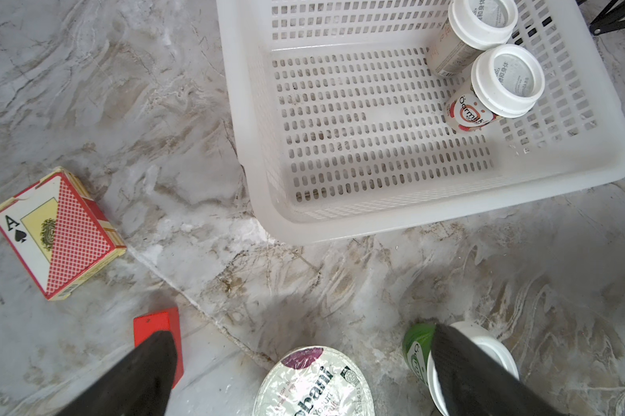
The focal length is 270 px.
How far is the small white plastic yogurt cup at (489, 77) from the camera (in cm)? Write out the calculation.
Physical size ≈ 6.1 cm
Opposite edges: (482, 53), (500, 116)
Size in the image = √((500 - 482)² + (116 - 53)²) = 66 px
Depth = focal length · physical size / size in the image = 270 · 6.1 / 66 = 25.0 cm
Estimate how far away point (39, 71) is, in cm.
28.7
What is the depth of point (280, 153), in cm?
29.5
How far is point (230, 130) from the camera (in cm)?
30.0
